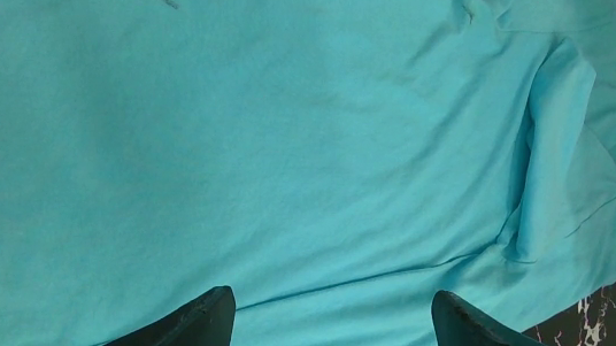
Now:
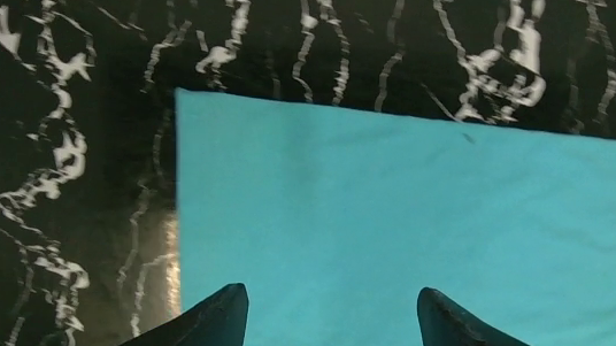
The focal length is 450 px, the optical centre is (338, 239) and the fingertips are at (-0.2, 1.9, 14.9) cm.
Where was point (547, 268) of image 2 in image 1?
[312, 143]
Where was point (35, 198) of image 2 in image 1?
out of view
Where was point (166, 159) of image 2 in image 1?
out of view
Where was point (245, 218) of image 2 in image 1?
out of view
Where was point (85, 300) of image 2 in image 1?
out of view
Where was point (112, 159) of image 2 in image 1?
out of view
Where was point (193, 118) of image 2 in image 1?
out of view
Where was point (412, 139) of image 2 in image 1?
[91, 12]
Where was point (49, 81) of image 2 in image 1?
out of view
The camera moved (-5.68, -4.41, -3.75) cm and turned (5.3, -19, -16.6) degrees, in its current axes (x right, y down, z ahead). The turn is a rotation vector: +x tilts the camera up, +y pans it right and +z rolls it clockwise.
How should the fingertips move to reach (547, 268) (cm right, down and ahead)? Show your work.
In image 1: (312, 143)
Lens distortion: small
Without the rotation = (312, 143) rotated by (-5.3, 19, 16.6) degrees = (486, 201)
Shift in y = 201 - 268 = -67 px
Pixels from centre = 201 - 239 = -38 px
Depth = (focal length × move down - pixels from centre × move ahead) / shift = (450 × (-4.41) - (-38) × (-3.75)) / (-67) = (-1984.5 - 142.5) / (-67) = -2127 / (-67) = 31.7 cm
Right of the camera = (x - centre x) × depth / focal length = (547 - 338) × 31.7 / 450 = 14.7 cm
Down from the camera = (y - centre y) × depth / focal length = (268 - 239) × 31.7 / 450 = 2.0 cm
Offset = (right, down, depth) - fingertips = (14.7, 2.0, 31.7) - (-0.2, 1.9, 14.9) = (14.9, 0.1, 16.8) cm
Would the fingertips close on that exact spot? no
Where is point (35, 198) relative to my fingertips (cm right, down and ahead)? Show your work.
In image 1: out of view, so can't triangulate
Depth ≈ 26.3 cm
Right of the camera ≈ -18.0 cm
Down from the camera ≈ -2.5 cm
Offset = (right, down, depth) - fingertips = (-18.0, -2.5, 26.3) - (-0.2, 1.9, 14.9) = (-17.8, -4.4, 11.4) cm
Would the fingertips close on that exact spot? no
